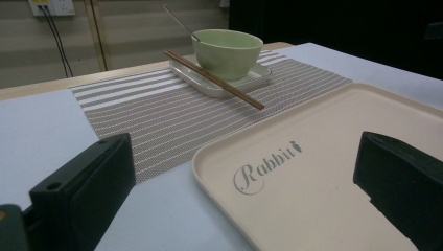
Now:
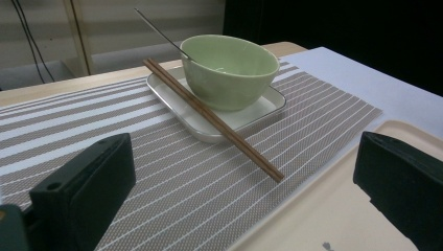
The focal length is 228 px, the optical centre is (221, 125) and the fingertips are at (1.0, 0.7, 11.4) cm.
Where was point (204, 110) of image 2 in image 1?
[210, 76]
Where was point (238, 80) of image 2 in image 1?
[234, 51]
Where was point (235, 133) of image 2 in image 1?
[231, 86]
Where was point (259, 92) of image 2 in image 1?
[250, 63]
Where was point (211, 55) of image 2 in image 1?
[216, 41]
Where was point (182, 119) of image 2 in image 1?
[194, 84]
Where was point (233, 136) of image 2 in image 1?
[230, 87]
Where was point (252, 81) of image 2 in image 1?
[243, 52]
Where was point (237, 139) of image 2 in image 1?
[232, 89]
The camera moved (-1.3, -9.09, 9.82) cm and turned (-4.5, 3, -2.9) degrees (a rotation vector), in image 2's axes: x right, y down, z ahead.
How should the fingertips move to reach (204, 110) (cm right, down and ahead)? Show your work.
In image 1: (210, 76)
Lens distortion: small
Corrected for the turn = (210, 76) rotated by (4.5, -3, 2.9) degrees = (201, 56)
Parallax in y = 56 - 110 = -54 px
Pixels from centre = 56 - 125 = -69 px
Depth = (focal length * move down - pixels from centre * move ahead) / parallax = (228 * (-9.09) - (-69) * 9.82) / (-54) = (-2072.52 - (-677.58)) / (-54) = -1394.94 / (-54) = 25.8 cm
Right of the camera = (x - centre x) * depth / focal length = (204 - 221) * 25.8 / 228 = -1.9 cm
Down from the camera = (y - centre y) * depth / focal length = (110 - 125) * 25.8 / 228 = -1.7 cm
From the fingertips = (right, down, depth) - fingertips = (-1.9, -1.7, 25.8) - (1.0, 0.7, 11.4) = (-2.9, -2.4, 14.4) cm
Between the fingers? no
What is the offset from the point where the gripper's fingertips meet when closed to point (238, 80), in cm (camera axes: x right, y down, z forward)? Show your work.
In image 1: (234, 51)
Lens distortion: small
Corrected for the turn = (234, 51) rotated by (4.5, -3, 2.9) degrees = (227, 31)
Parallax in y = 31 - 80 = -49 px
Pixels from centre = 31 - 125 = -94 px
Depth = (focal length * move down - pixels from centre * move ahead) / parallax = (228 * (-9.09) - (-94) * 9.82) / (-49) = (-2072.52 - (-923.08)) / (-49) = -1149.44 / (-49) = 23.5 cm
Right of the camera = (x - centre x) * depth / focal length = (238 - 221) * 23.5 / 228 = 1.8 cm
Down from the camera = (y - centre y) * depth / focal length = (80 - 125) * 23.5 / 228 = -4.6 cm
From the fingertips = (right, down, depth) - fingertips = (1.8, -4.6, 23.5) - (1.0, 0.7, 11.4) = (0.8, -5.3, 12.1) cm
Between the fingers? no
